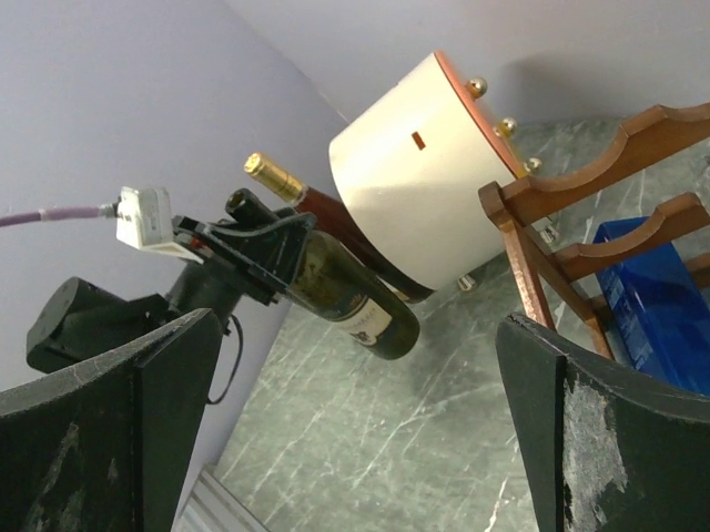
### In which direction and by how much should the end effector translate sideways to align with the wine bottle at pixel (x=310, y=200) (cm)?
left 7 cm

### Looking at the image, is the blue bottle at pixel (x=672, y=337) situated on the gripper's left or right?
right

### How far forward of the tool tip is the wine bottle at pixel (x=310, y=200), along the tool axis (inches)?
13 in

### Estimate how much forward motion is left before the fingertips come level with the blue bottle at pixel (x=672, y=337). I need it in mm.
134 mm

